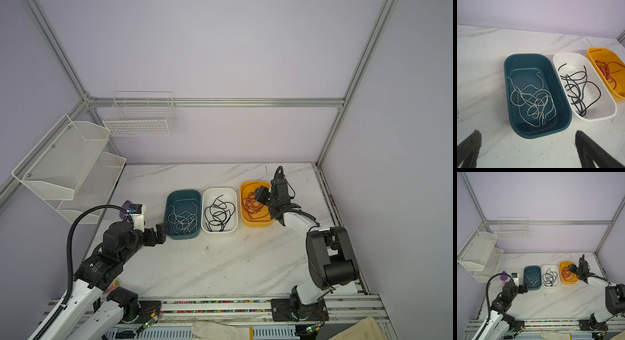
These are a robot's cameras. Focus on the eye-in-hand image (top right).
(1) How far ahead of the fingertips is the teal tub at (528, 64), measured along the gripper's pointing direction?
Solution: about 29.1 centimeters
